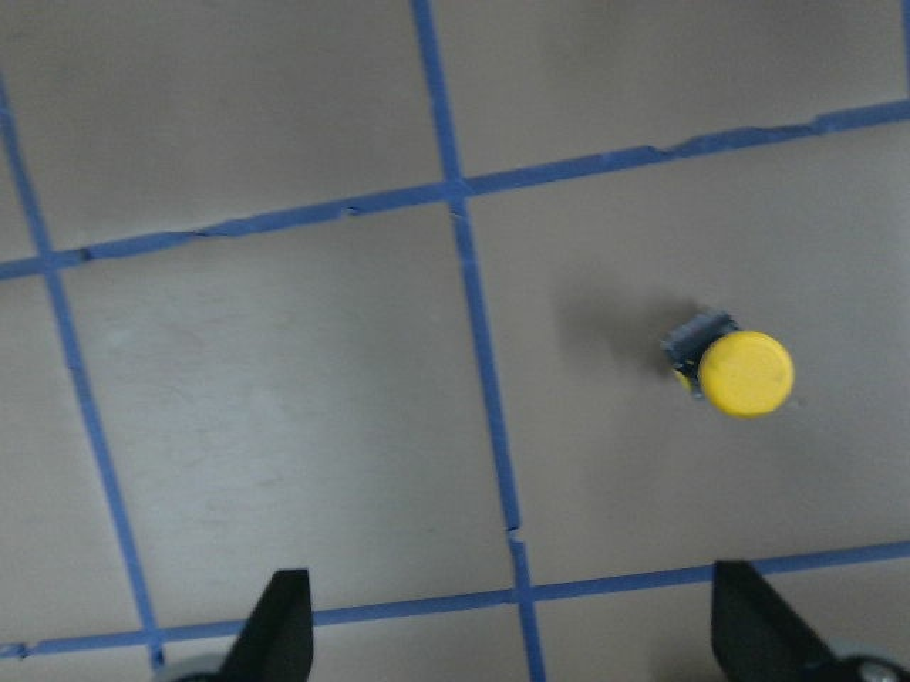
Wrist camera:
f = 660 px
the yellow button near <747, 368> vertical alignment error from the gripper axis, hand camera (cm)	up: 3.1
required lateral move for the yellow button near <747, 368>	right
